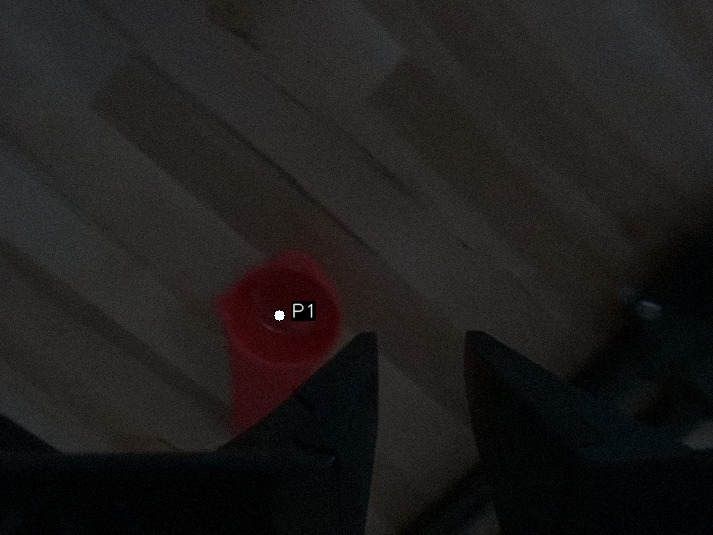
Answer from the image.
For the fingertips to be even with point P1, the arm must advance 0.143 m.
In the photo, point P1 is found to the left of the gripper.
